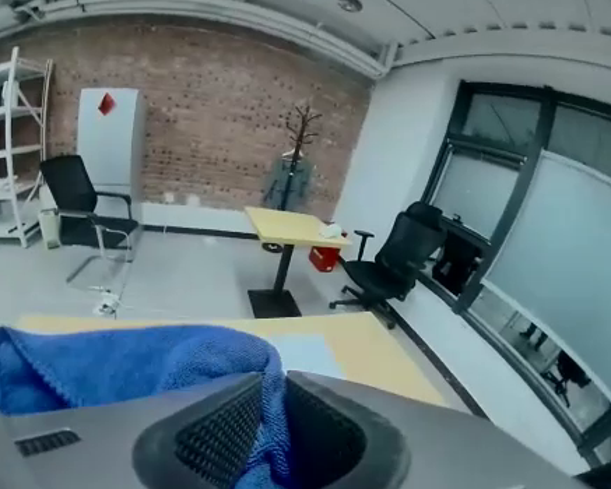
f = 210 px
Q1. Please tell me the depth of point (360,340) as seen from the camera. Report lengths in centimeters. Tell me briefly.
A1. The range from the camera to point (360,340) is 57 centimeters.

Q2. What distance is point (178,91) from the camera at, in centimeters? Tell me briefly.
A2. The distance between the lens and point (178,91) is 184 centimeters.

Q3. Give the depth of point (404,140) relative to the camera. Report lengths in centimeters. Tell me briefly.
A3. Looking through the camera, point (404,140) is about 224 centimeters away.

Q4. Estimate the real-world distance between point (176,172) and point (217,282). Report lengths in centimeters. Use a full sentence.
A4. The real-world distance between point (176,172) and point (217,282) is approximately 149 centimeters.

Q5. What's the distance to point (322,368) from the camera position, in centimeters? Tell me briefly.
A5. The photo places point (322,368) at a depth of 44 centimeters.

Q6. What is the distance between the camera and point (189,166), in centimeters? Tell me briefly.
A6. The depth of point (189,166) is 226 centimeters.

